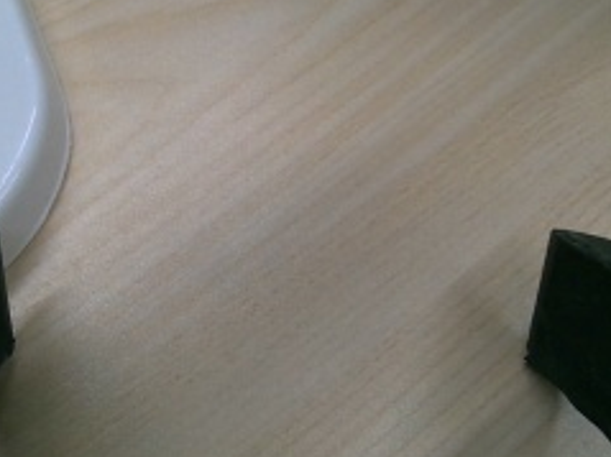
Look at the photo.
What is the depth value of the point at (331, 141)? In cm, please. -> 12
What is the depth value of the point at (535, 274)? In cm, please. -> 11
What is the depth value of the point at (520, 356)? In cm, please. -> 11
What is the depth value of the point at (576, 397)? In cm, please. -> 9
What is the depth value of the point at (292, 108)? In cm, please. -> 12
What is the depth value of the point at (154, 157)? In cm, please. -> 11
